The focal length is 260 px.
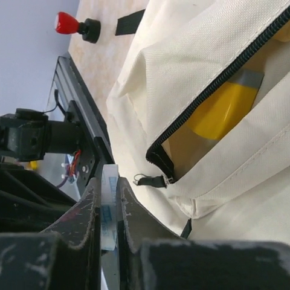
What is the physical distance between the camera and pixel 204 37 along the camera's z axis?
0.486 ft

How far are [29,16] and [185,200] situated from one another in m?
0.62

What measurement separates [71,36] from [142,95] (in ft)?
1.70

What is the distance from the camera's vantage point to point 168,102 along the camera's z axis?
17.5cm

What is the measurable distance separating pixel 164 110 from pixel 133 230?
0.12 metres

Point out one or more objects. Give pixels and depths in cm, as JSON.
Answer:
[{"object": "red button", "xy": [68, 23], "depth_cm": 43.9}, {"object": "bag", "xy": [285, 181], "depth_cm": 16.7}]

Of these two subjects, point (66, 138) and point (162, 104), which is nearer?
point (162, 104)

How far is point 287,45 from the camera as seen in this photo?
167 mm

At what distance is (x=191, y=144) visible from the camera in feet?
0.71

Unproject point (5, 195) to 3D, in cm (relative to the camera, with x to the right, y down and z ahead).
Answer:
(-7.4, 2.7, 13.1)

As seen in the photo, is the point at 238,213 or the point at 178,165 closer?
the point at 238,213

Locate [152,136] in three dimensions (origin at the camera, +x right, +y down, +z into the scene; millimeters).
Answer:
(5, -6, 190)

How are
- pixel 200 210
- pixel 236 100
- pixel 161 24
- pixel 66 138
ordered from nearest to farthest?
pixel 236 100 < pixel 200 210 < pixel 161 24 < pixel 66 138

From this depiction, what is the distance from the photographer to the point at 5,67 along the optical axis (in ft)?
2.14

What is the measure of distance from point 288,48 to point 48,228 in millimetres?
169

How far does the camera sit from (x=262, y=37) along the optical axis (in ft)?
0.44

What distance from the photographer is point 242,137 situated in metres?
0.16

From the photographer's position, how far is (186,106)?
0.562 ft
